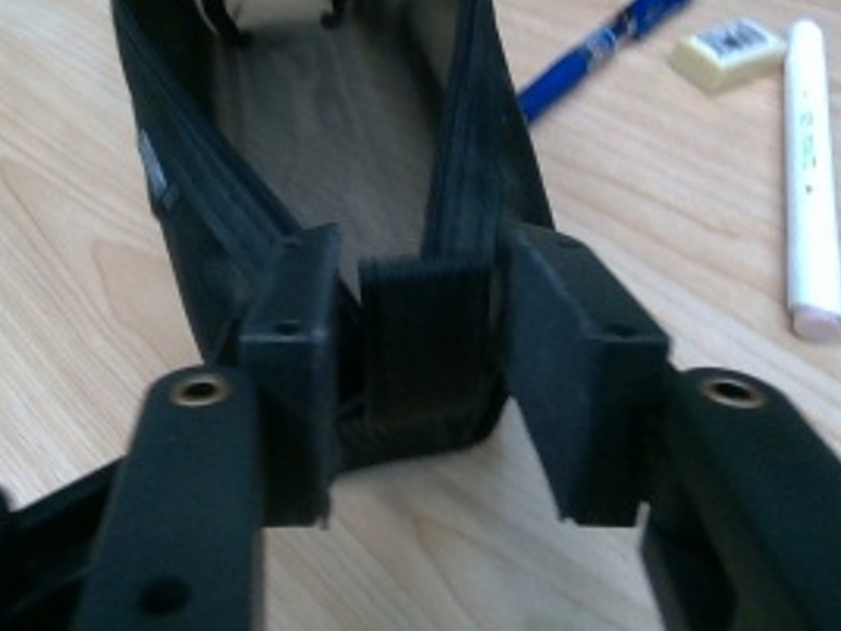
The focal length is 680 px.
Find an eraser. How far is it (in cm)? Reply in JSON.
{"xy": [732, 51], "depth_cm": 24.2}
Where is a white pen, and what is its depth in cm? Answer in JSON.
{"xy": [817, 309], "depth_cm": 17.4}
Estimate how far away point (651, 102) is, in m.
0.246
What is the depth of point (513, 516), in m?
0.153
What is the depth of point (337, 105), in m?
0.242
